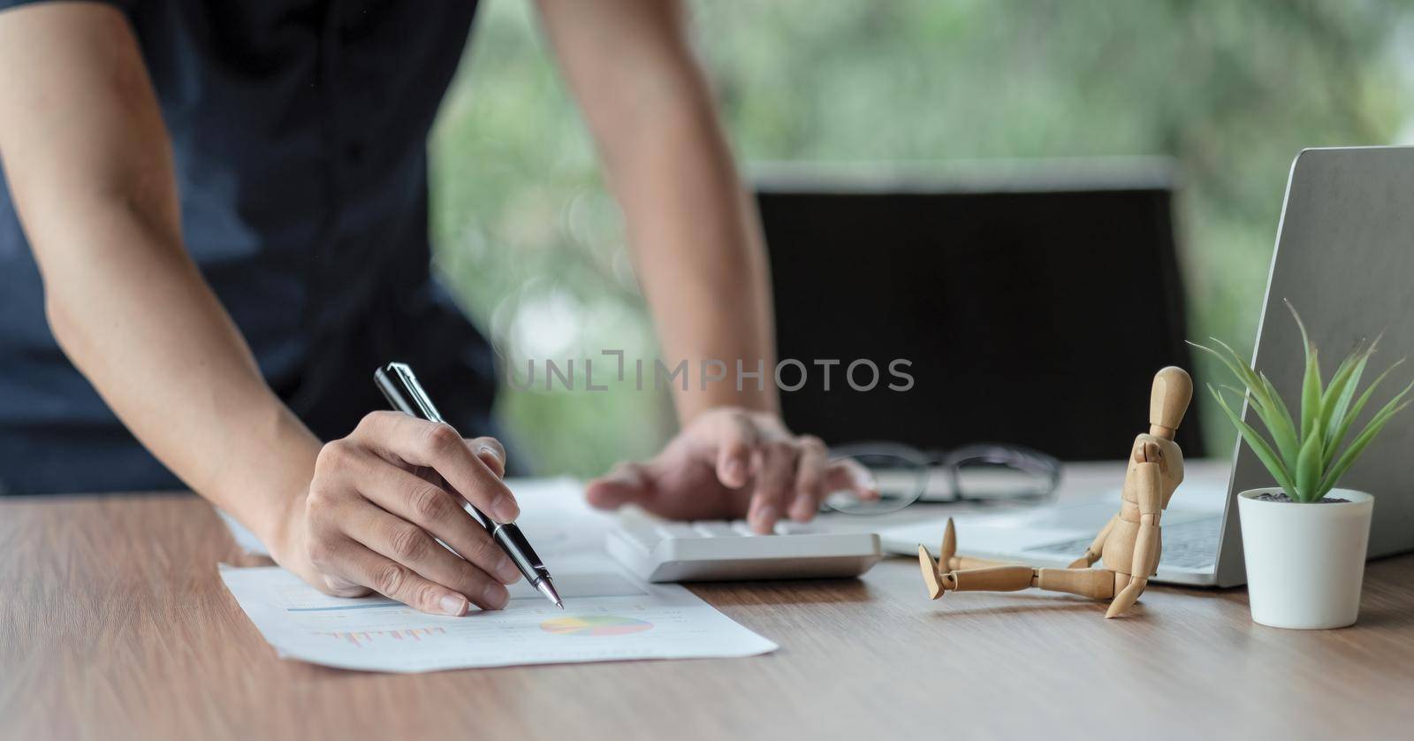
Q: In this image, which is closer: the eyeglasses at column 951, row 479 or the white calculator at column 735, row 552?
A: white calculator
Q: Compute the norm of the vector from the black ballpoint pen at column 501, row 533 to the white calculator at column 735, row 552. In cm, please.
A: 12.6
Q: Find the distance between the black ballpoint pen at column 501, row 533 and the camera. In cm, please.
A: 98.9
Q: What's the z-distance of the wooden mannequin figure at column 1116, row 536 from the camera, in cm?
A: 98.2
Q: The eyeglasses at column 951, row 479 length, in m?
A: 0.167
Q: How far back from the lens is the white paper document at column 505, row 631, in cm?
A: 94.0
